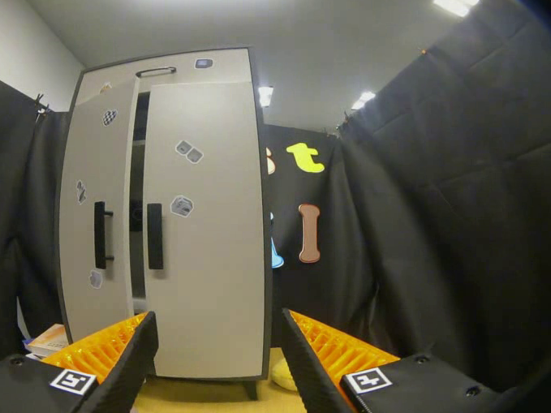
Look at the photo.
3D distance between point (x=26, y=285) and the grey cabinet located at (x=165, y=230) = 101.2 cm
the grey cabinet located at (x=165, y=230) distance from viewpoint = 48.1 cm
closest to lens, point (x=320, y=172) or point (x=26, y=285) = point (x=26, y=285)
